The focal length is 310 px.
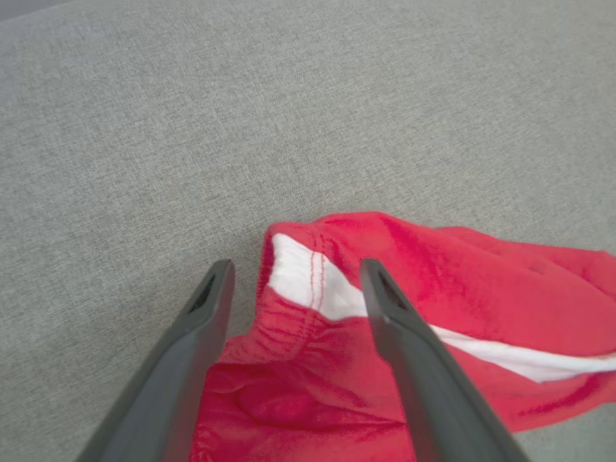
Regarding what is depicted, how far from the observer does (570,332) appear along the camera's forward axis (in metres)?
0.163

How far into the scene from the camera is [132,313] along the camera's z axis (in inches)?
5.61

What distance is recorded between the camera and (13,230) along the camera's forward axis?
0.140m

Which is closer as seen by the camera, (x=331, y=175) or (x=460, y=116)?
(x=331, y=175)

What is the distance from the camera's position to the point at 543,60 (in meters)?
0.241

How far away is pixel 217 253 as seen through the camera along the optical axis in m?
0.156

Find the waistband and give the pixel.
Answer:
(305, 282)

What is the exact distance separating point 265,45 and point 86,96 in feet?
0.339

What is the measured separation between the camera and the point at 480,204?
0.198 meters

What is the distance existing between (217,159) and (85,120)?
0.069 meters

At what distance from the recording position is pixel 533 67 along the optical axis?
0.775 feet

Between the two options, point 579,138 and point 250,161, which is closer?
point 250,161

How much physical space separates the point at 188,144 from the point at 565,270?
0.217m

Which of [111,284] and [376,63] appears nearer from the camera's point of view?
[111,284]

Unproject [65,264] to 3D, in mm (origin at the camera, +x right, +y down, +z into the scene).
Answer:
(-112, 16, 141)

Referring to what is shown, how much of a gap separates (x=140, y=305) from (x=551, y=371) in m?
0.213

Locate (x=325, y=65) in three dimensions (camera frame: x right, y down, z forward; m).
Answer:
(0.010, -0.101, 0.195)

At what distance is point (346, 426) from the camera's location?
14.1cm
